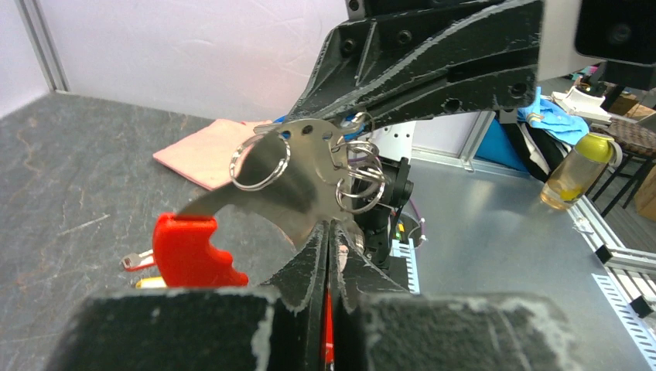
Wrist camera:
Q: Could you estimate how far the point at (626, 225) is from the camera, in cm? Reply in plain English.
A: 212.3cm.
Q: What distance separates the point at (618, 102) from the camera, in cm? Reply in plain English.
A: 272.9cm, roughly.
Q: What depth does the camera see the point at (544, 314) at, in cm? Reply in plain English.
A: Roughly 3.2cm.
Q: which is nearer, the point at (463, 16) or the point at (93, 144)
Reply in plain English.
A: That would be the point at (463, 16).
